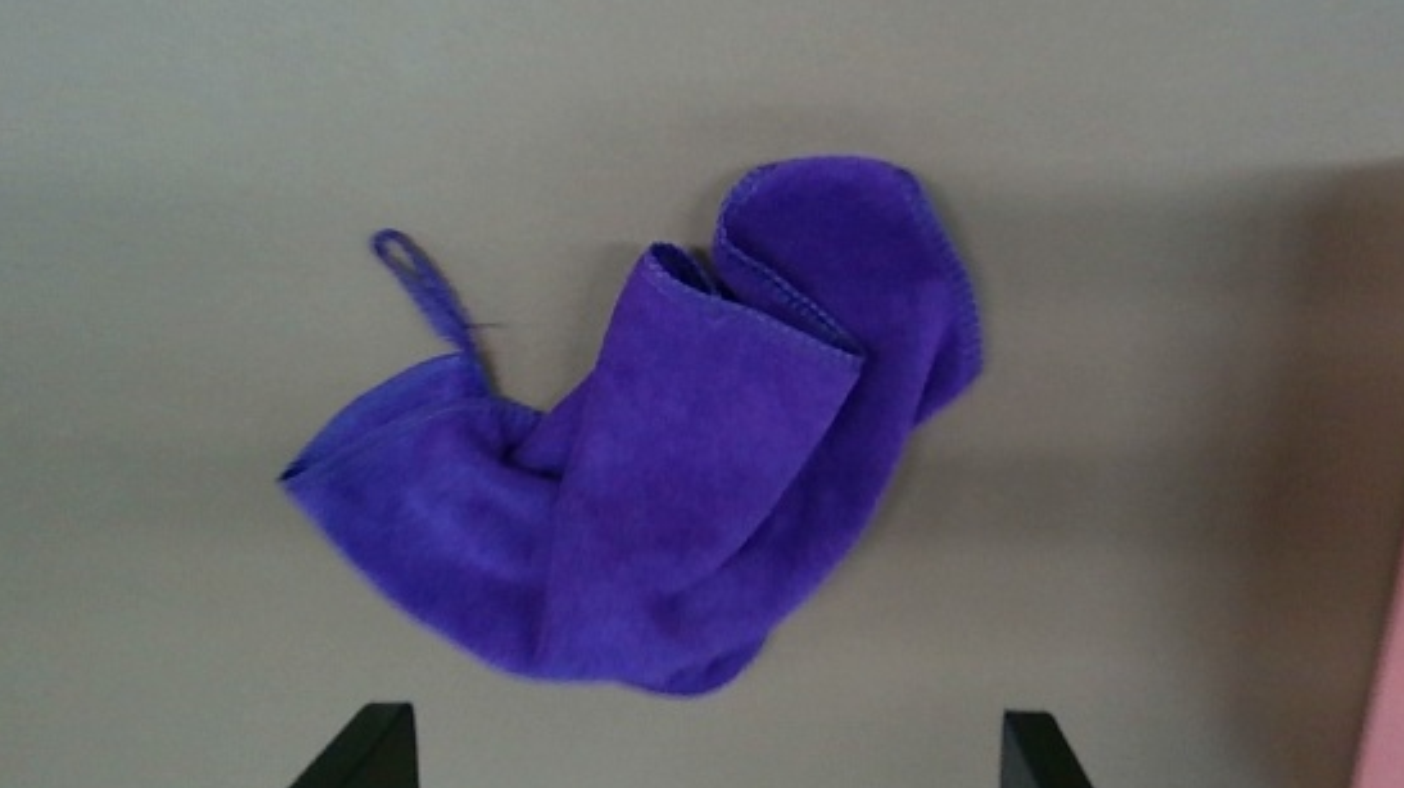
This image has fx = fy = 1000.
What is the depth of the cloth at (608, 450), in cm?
33.2
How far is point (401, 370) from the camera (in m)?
0.327
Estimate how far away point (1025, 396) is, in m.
0.332
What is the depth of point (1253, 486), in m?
0.343
